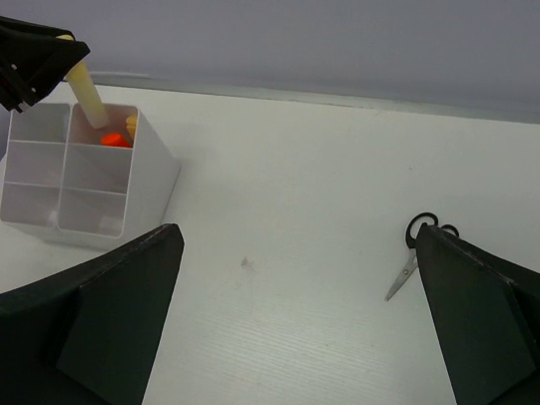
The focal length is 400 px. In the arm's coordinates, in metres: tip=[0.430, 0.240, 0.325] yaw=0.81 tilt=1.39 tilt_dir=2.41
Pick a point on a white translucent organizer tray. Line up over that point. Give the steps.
White translucent organizer tray: pixel (74, 190)
Where the gripper would land: (350, 348)
Offset right in the picture: about -0.320 m
Offset up in the picture: about 0.174 m
Picture right, in the arm's axes = (cos(yaw), sin(yaw)) = (cos(0.81), sin(0.81)) = (0.689, 0.724)
Picture up, in the arm's axes = (-sin(yaw), cos(yaw)) = (-0.724, 0.689)
Move = offset right * picture right + offset up * picture up = -0.320 * (0.689, 0.724) + 0.174 * (-0.724, 0.689) = (-0.346, -0.112) m
Target = tip + move = (0.430, 0.240) + (-0.346, -0.112) = (0.084, 0.128) m
Distance to move = sqrt((-0.346)^2 + (-0.112)^2) = 0.364 m
Lined up before moving (within 0.02 m)? 0.364 >= 0.02, so no
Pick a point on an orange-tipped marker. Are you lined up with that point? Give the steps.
Orange-tipped marker: pixel (114, 139)
Where the gripper would land: (350, 348)
Offset right in the picture: about -0.266 m
Offset up in the picture: about 0.227 m
Picture right, in the arm's axes = (cos(yaw), sin(yaw)) = (cos(0.81), sin(0.81)) = (0.689, 0.724)
Picture up, in the arm's axes = (-sin(yaw), cos(yaw)) = (-0.724, 0.689)
Move = offset right * picture right + offset up * picture up = -0.266 * (0.689, 0.724) + 0.227 * (-0.724, 0.689) = (-0.348, -0.036) m
Target = tip + move = (0.430, 0.240) + (-0.348, -0.036) = (0.082, 0.204) m
Distance to move = sqrt((-0.348)^2 + (-0.036)^2) = 0.350 m
Lined up (within 0.02 m)? 0.350 >= 0.02, so no
